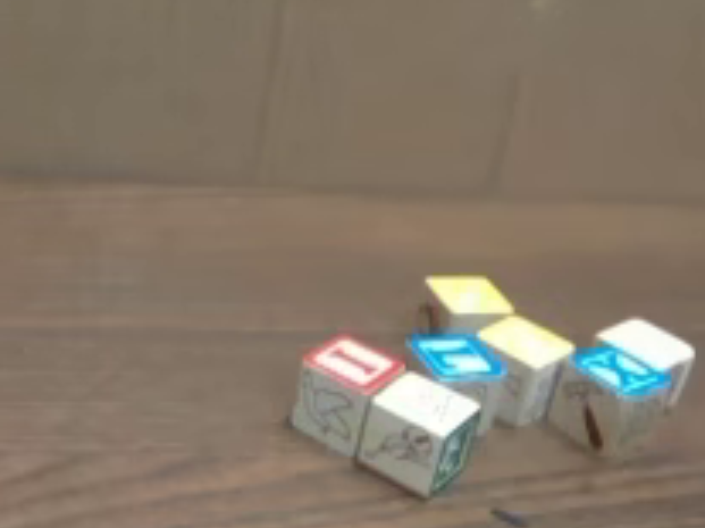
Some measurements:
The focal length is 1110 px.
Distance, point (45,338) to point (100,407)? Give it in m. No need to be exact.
0.05 meters

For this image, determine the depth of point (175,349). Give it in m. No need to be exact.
0.47 meters

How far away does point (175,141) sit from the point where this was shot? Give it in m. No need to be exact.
0.62 meters

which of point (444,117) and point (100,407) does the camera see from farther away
point (444,117)

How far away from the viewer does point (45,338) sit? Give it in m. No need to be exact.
0.46 meters

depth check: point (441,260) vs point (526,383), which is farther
point (441,260)

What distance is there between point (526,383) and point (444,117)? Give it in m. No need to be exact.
0.24 meters

